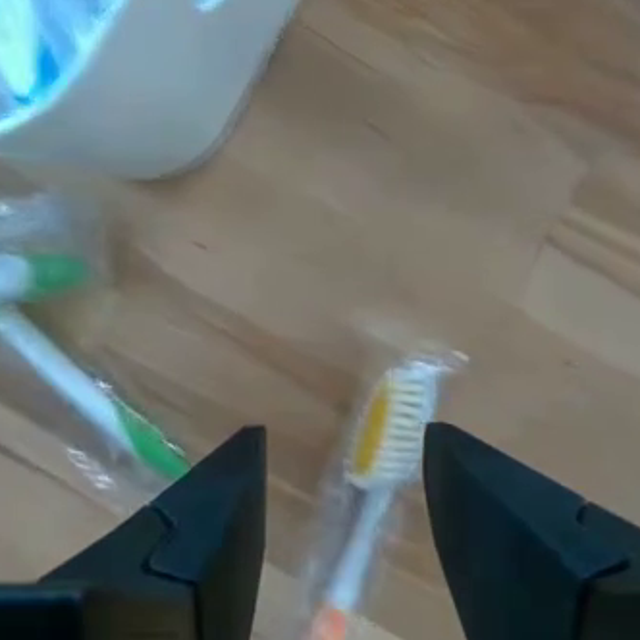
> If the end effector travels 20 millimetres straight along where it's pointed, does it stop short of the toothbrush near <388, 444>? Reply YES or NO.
YES
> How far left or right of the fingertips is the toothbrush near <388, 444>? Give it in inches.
right: 0.4 inches
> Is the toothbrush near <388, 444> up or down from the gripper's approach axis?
down
